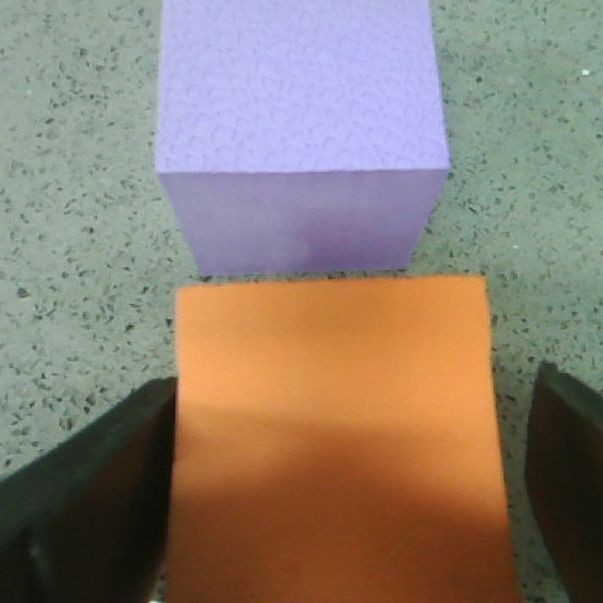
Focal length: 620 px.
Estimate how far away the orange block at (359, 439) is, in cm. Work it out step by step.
True size ~ 5.6 cm
Edges: (177, 439), (497, 439)
Size in pixels = 497 - 177 = 320 px
Depth = focal length * true size / size in pixels = 620 * 5.6 / 320 = 10.8 cm
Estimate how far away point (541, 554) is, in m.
0.159
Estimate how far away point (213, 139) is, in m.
0.127
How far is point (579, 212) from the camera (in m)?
0.196
